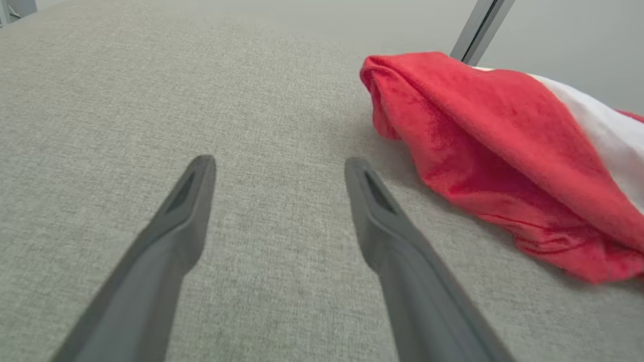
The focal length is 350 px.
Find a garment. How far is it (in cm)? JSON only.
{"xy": [532, 161], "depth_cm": 17.7}
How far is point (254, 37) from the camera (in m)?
0.375
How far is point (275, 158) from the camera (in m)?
0.222
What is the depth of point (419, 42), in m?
0.744
